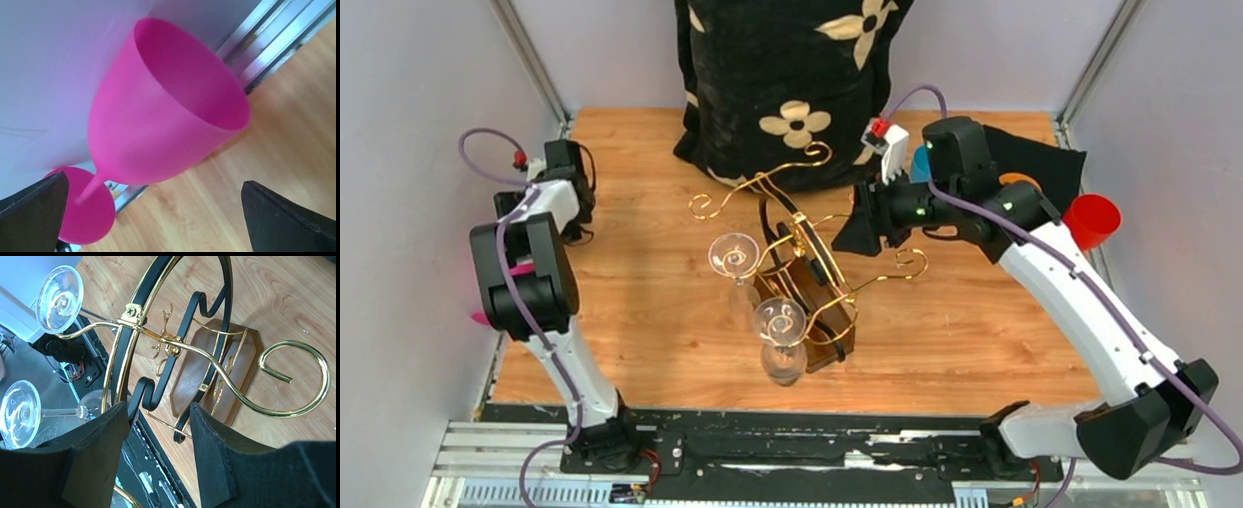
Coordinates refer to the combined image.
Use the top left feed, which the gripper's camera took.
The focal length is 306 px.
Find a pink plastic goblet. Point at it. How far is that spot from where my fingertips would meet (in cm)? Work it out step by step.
Where the fingertips would meet: pixel (152, 184), depth ≈ 14.9 cm
Pink plastic goblet: pixel (165, 106), depth ≈ 14.2 cm
Forward = object depth − fingertip depth = 14.2 − 14.9 = -0.7 cm
Right of the fingertips ≈ 0.6 cm
Down from the fingertips ≈ -3.7 cm
Distance = √(forward² + right² + down²) = √((-0.7)² + 0.6² + (-3.7)²) = 3.8 cm
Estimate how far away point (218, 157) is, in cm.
20.7
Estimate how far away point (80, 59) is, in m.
0.173
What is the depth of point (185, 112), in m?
0.140
